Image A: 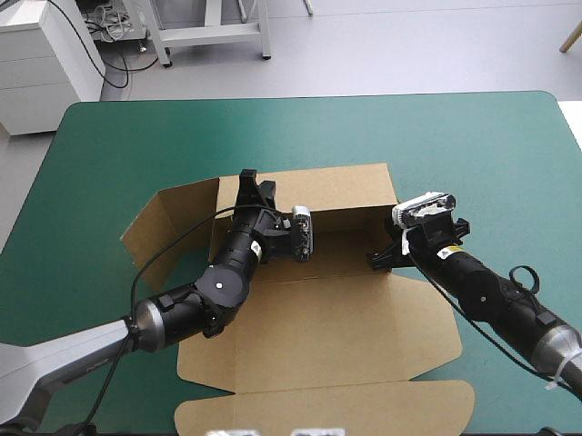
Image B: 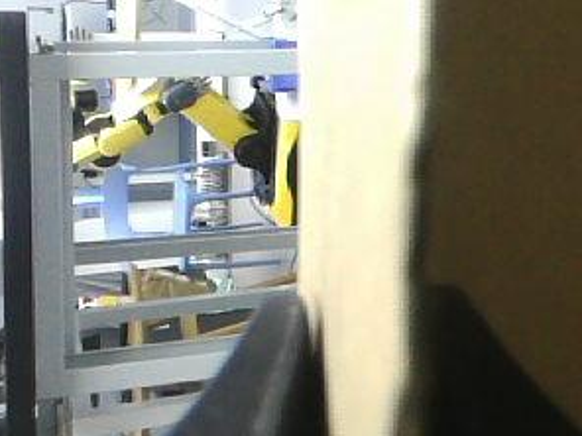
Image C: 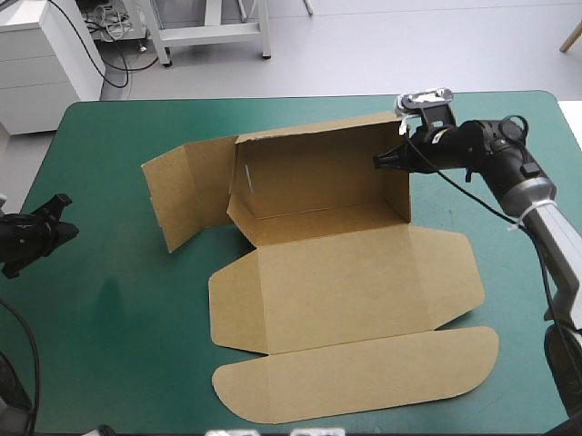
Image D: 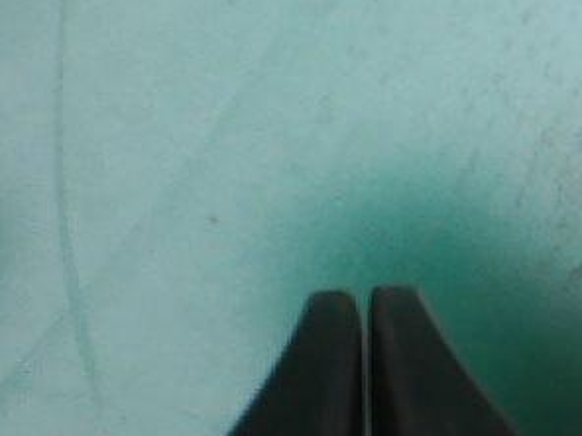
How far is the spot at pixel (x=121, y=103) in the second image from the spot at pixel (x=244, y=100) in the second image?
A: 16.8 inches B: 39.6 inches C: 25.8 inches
C
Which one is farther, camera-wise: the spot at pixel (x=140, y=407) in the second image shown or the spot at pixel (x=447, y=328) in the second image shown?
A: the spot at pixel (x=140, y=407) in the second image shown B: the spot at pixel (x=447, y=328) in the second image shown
A
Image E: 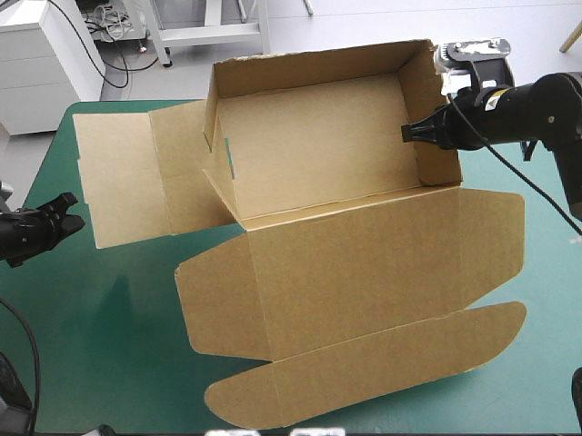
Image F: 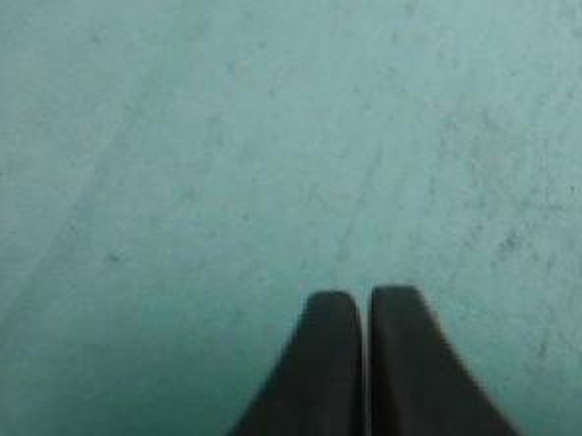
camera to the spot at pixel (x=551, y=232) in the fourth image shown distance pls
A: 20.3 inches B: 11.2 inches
B
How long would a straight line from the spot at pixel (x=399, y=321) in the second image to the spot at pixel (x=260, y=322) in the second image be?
0.6 inches.
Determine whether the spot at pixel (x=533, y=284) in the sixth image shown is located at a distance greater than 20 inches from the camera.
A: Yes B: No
B
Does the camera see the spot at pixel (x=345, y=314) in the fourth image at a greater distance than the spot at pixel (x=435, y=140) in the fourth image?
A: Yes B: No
B
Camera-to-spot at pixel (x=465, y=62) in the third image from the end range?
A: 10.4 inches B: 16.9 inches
A
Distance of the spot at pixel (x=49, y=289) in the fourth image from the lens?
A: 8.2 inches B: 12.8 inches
A
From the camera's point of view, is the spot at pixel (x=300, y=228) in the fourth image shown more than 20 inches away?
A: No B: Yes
A
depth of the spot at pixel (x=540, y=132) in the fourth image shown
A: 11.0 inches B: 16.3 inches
A
